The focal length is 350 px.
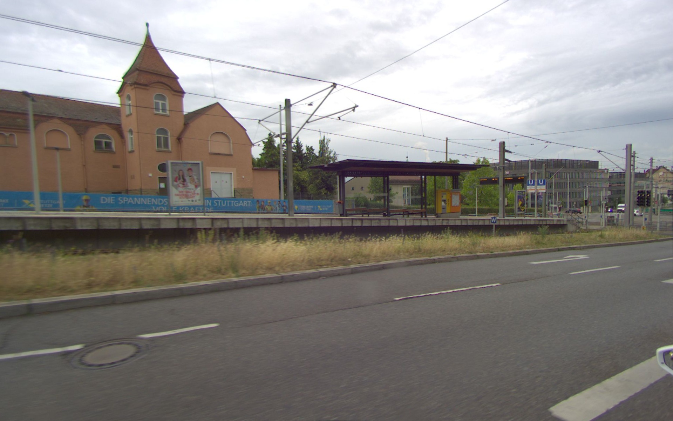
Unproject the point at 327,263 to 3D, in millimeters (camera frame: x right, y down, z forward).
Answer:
(-285, 1217, 8685)

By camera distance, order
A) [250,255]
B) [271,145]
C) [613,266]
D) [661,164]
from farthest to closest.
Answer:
1. [271,145]
2. [661,164]
3. [613,266]
4. [250,255]

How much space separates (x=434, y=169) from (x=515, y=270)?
50.0ft

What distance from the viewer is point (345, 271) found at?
8548 millimetres

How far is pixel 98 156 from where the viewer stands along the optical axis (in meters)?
36.9

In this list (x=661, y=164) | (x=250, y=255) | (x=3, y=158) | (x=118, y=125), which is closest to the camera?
(x=250, y=255)

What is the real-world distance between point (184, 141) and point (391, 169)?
27641 mm

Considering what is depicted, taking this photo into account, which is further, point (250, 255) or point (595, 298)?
point (250, 255)

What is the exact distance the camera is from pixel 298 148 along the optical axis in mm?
71406

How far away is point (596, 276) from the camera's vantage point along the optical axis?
325 inches

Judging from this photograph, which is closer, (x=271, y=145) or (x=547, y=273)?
(x=547, y=273)

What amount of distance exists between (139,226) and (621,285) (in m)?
13.6

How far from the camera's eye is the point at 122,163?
1521 inches

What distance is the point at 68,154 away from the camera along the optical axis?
34948 millimetres

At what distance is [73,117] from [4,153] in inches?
275

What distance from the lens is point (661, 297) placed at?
243 inches

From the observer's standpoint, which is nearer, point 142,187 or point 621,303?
point 621,303

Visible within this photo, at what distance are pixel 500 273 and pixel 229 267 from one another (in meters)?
6.36

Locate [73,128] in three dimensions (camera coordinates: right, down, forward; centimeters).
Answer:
(-2731, -833, 3542)

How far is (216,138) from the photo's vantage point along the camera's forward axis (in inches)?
1663

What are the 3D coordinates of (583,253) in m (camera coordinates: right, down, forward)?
(8.81, 1.42, 12.45)

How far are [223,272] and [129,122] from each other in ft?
122

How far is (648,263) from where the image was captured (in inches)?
415
